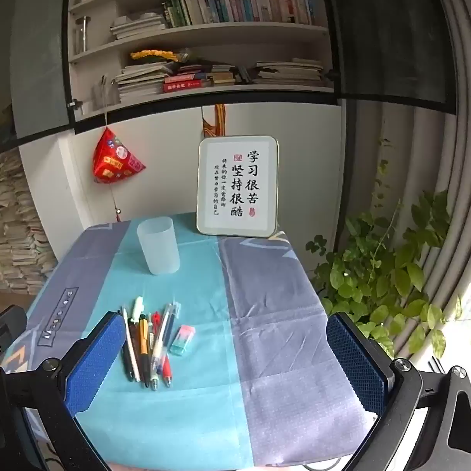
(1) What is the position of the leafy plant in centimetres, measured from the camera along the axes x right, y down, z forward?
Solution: (42.4, 8.1, 54.2)
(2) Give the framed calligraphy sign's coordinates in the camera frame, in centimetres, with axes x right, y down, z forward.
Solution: (2.4, -13.3, 53.9)
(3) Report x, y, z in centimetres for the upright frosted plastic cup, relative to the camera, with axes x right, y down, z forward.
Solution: (-12.2, 0.4, 42.4)
